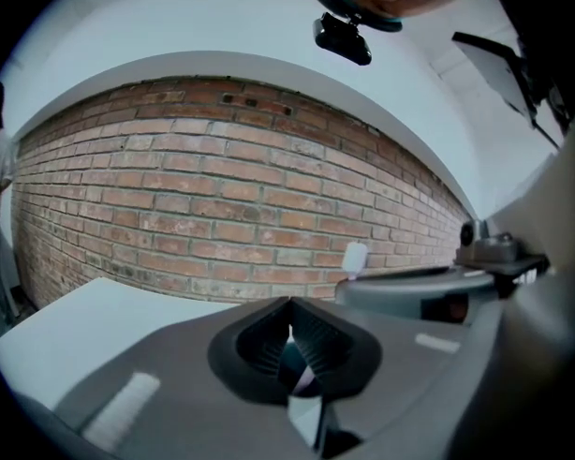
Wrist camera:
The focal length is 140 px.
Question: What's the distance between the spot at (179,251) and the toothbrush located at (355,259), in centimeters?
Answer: approx. 42.0 centimeters

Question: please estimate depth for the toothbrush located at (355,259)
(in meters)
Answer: approx. 0.100 meters

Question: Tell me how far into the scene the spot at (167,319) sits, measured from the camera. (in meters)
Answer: approx. 0.254 meters

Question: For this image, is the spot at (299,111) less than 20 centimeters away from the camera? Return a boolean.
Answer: false

